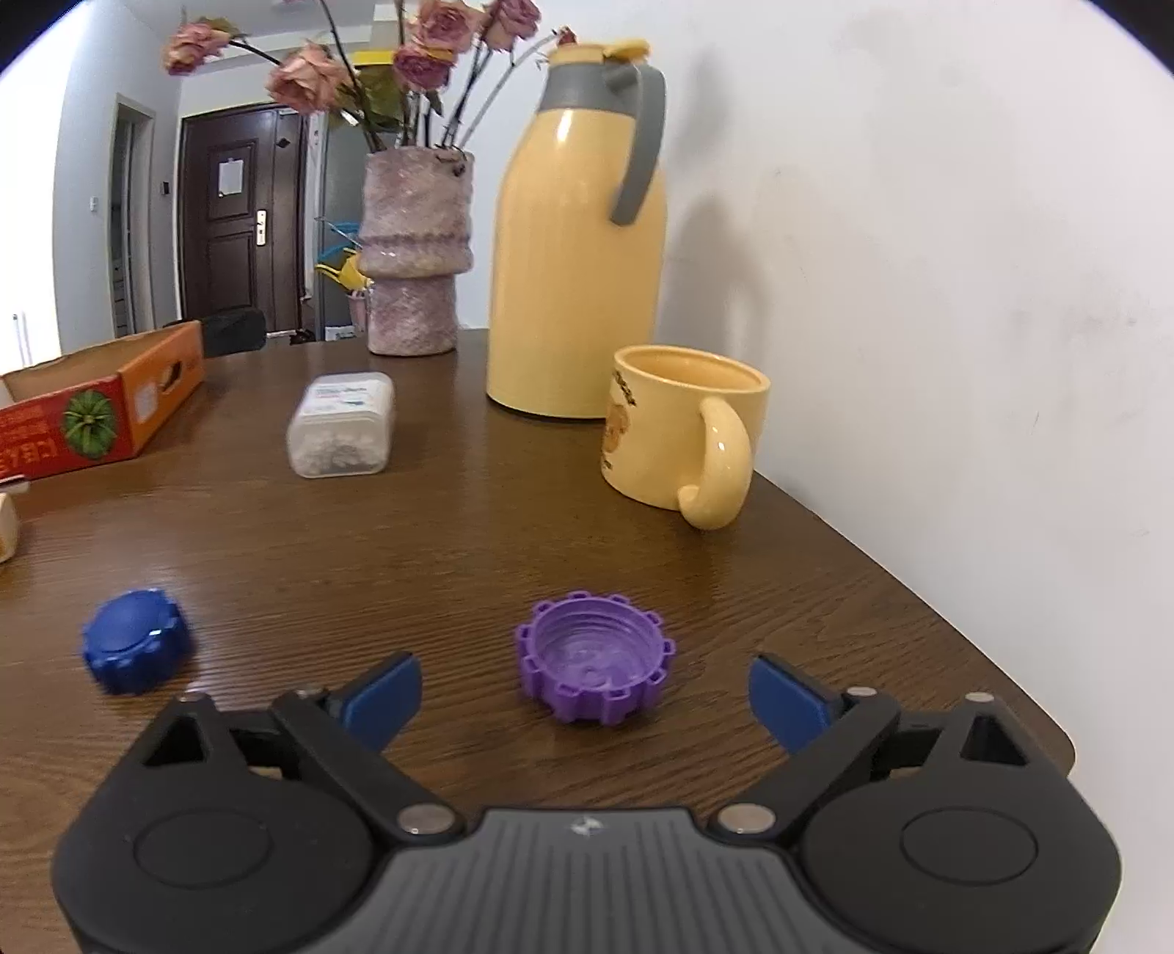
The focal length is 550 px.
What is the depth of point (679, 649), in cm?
22.1
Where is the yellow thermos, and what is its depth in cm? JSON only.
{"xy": [580, 243], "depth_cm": 35.8}
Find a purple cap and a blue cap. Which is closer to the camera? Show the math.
Purple cap: at (593, 665), depth: about 18.7 cm
Blue cap: at (134, 648), depth: about 15.5 cm
Comparison: 15.5 < 18.7
Answer: blue cap
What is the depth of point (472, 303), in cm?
141.4
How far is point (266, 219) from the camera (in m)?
3.425
